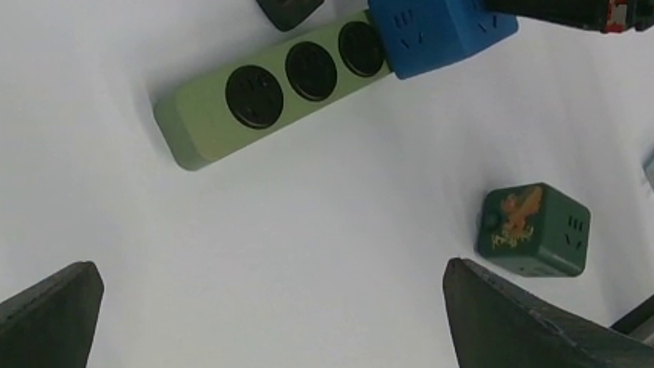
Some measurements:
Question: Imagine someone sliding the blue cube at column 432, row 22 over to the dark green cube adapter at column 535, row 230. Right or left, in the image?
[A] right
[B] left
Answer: A

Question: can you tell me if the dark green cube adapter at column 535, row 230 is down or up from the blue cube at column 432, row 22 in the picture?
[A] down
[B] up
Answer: A

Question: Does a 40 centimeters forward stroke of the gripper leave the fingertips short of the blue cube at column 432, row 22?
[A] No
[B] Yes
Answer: A

